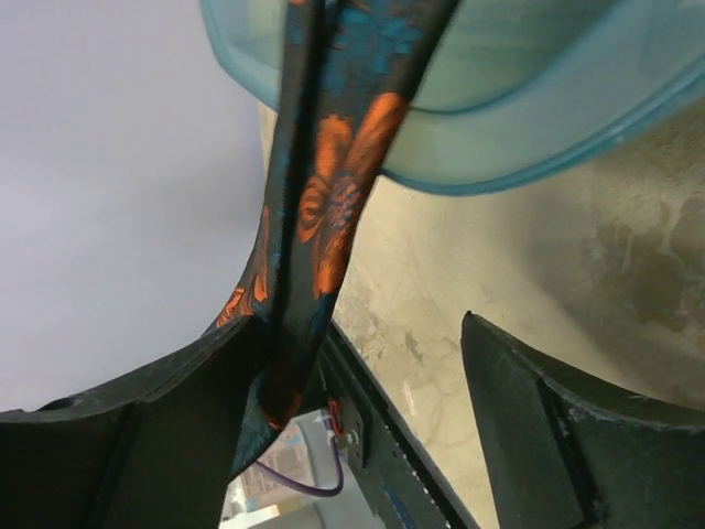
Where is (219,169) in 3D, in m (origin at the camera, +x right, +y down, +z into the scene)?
(-0.195, -0.141, 0.597)

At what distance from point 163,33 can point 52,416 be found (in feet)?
1.853

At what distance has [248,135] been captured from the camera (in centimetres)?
58.8

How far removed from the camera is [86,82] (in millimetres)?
496

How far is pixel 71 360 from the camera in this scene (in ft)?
2.114

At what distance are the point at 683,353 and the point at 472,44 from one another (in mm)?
131

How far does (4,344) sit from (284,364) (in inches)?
26.00

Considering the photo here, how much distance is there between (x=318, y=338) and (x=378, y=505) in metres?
0.329

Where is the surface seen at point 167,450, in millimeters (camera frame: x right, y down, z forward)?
(-37, 34, 83)

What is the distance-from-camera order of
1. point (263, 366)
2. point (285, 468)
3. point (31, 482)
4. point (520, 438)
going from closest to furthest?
point (31, 482), point (520, 438), point (263, 366), point (285, 468)

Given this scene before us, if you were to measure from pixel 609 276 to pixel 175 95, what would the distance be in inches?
21.72

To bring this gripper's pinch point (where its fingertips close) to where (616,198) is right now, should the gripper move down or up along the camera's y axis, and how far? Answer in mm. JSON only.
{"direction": "up", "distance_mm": 40}

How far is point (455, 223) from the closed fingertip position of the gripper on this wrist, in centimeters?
8.4

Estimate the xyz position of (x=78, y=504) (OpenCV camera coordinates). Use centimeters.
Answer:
(-4.0, 3.3, 6.1)

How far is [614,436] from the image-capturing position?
60 millimetres

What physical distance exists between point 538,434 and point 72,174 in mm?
616

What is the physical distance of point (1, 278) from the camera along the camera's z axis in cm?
55.3

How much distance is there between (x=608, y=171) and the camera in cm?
12.9

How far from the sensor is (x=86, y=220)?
22.21 inches

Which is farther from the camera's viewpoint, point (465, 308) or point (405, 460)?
point (405, 460)

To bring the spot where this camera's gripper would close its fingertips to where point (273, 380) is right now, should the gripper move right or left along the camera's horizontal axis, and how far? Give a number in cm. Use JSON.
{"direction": "left", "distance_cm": 2.7}

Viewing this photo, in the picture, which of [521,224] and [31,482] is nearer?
[31,482]

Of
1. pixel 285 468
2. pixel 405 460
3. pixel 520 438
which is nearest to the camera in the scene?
pixel 520 438

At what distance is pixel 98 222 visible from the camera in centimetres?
56.9

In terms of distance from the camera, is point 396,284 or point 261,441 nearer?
point 261,441

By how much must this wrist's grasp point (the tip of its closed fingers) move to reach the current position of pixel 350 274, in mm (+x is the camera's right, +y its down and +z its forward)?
(-7, -15, 208)

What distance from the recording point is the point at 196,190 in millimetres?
598
